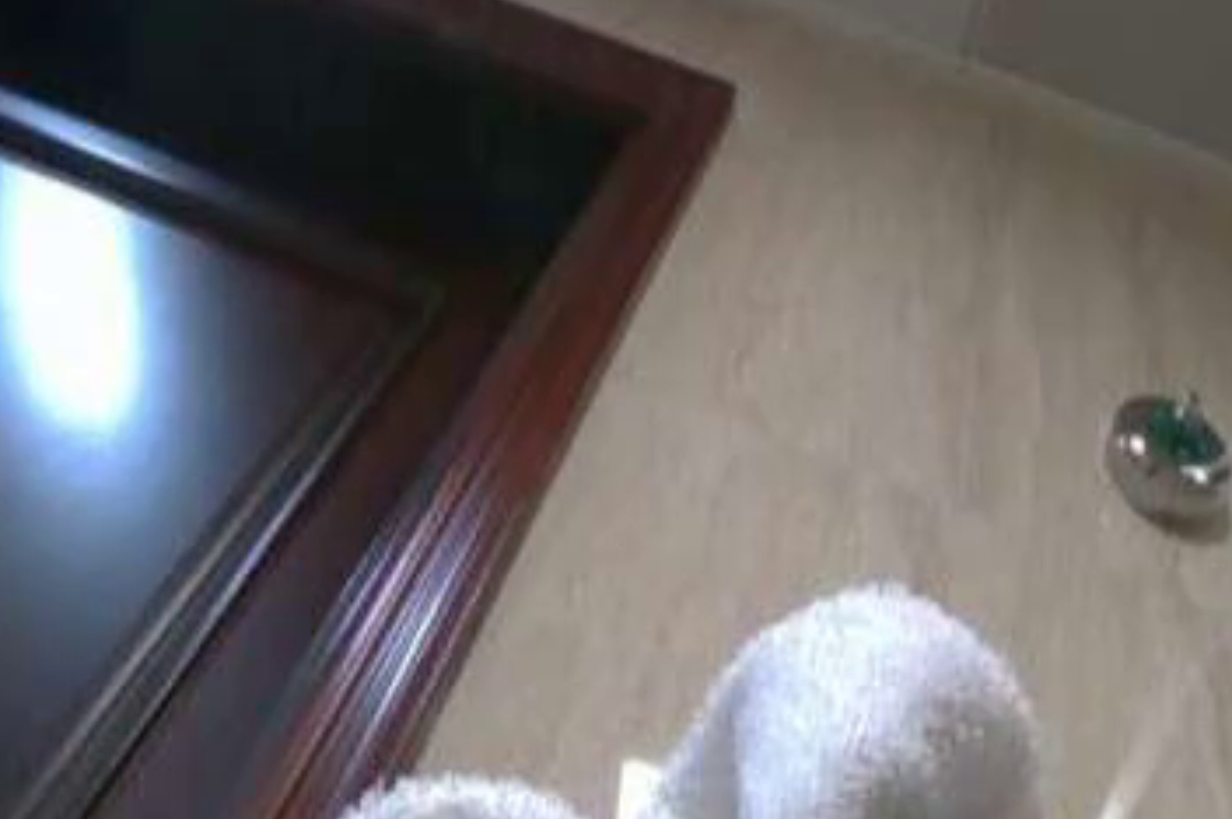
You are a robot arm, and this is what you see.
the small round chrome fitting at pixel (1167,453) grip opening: 9.4 cm
